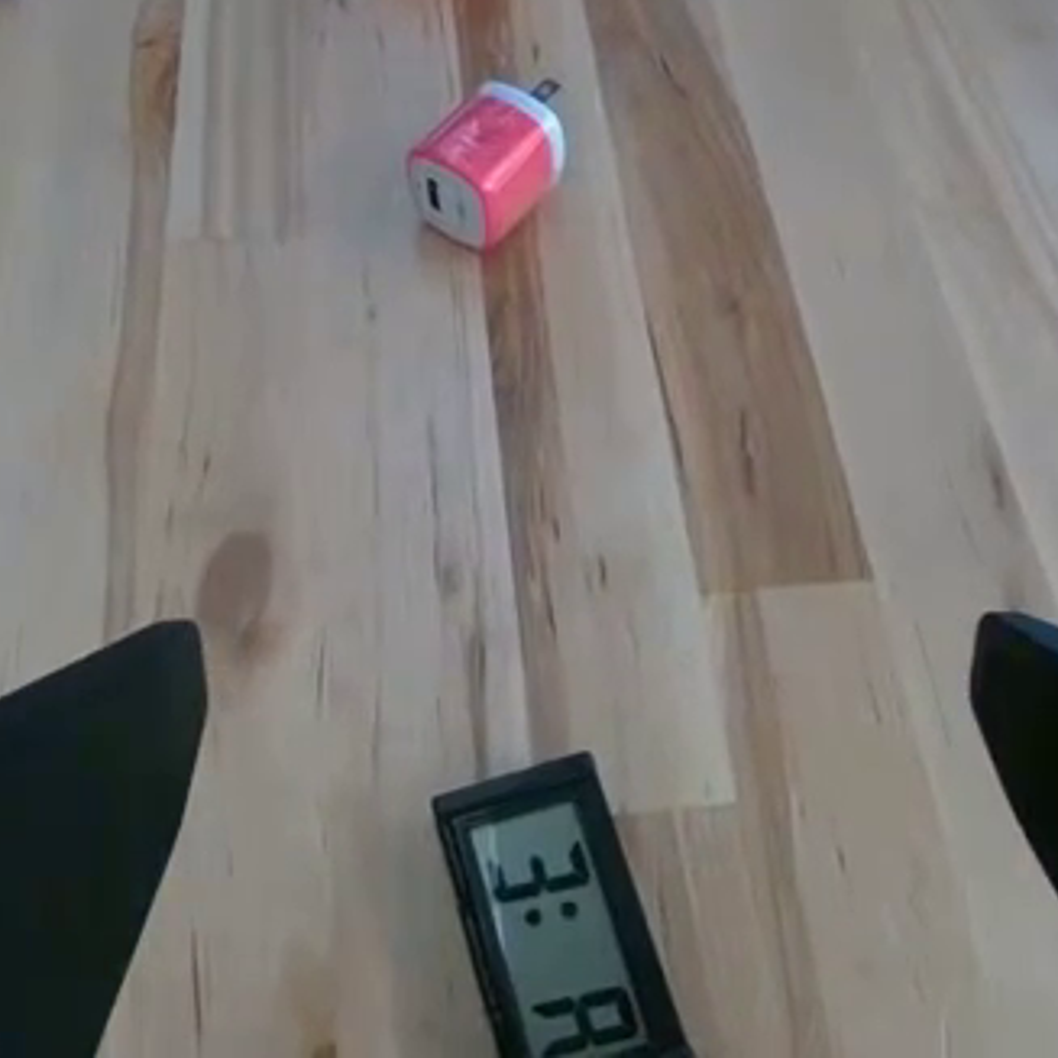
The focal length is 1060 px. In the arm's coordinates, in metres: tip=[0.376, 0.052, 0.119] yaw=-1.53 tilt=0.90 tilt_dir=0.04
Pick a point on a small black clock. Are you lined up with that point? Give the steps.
Small black clock: pixel (574, 988)
Spot straight below the gripper: (568, 871)
Gap right in the image ≈ 0.000 m
Gap up in the image ≈ -0.021 m
Image right, in the arm's axes = (cos(yaw), sin(yaw)) = (cos(-1.53), sin(-1.53)) = (0.041, -0.999)
Image up, in the arm's axes = (-sin(yaw), cos(yaw)) = (0.999, 0.041)
Move = gap right × image right + gap up × image up = 0.000 × (0.041, -0.999) + (-0.021) × (0.999, 0.041) = (-0.021, -0.001) m
New position = tip + move = (0.376, 0.052) + (-0.021, -0.001) = (0.355, 0.051) m
Length of the move = √((-0.021)² + (-0.001)²) = 0.021 m
Lined up (within 0.02 m)? 0.021 ≥ 0.02, so no
